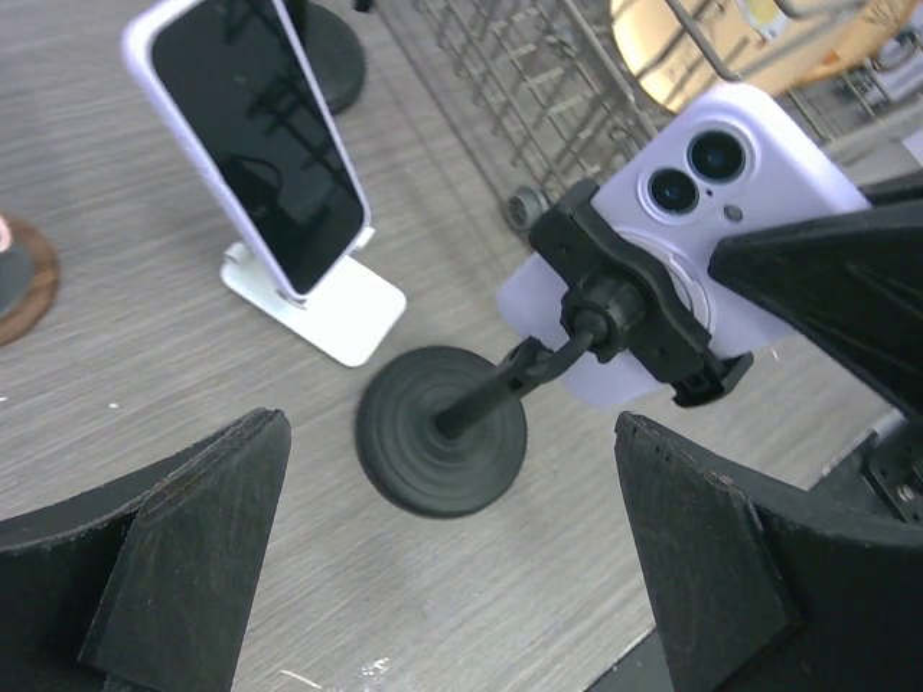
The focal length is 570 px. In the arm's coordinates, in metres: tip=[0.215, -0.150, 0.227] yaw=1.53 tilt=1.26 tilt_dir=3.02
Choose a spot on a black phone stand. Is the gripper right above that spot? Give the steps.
Black phone stand: pixel (635, 310)
Spot straight below the gripper: (363, 506)
Error right in the image ~ 0.064 m
Error up in the image ~ 0.042 m
Image right, in the arm's axes = (cos(yaw), sin(yaw)) = (cos(1.53), sin(1.53)) = (0.041, 0.999)
Image up, in the arm's axes = (-sin(yaw), cos(yaw)) = (-0.999, 0.041)
Move = error right * image right + error up * image up = 0.064 * (0.041, 0.999) + 0.042 * (-0.999, 0.041) = (-0.039, 0.066) m
New position = tip + move = (0.215, -0.150) + (-0.039, 0.066) = (0.176, -0.084) m
Length of the move = sqrt((-0.039)**2 + 0.066**2) = 0.077 m
Lined up (within 0.02 m)? 0.077 >= 0.02, so no
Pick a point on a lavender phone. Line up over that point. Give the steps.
Lavender phone: pixel (750, 188)
Spot straight below the gripper: (363, 506)
Error right in the image ~ 0.076 m
Error up in the image ~ 0.059 m
Image right, in the arm's axes = (cos(yaw), sin(yaw)) = (cos(1.53), sin(1.53)) = (0.041, 0.999)
Image up, in the arm's axes = (-sin(yaw), cos(yaw)) = (-0.999, 0.041)
Move = error right * image right + error up * image up = 0.076 * (0.041, 0.999) + 0.059 * (-0.999, 0.041) = (-0.056, 0.078) m
New position = tip + move = (0.215, -0.150) + (-0.056, 0.078) = (0.159, -0.072) m
Length of the move = sqrt((-0.056)**2 + 0.078**2) = 0.096 m
Lined up before the move (within 0.02 m)? 0.096 >= 0.02, so no
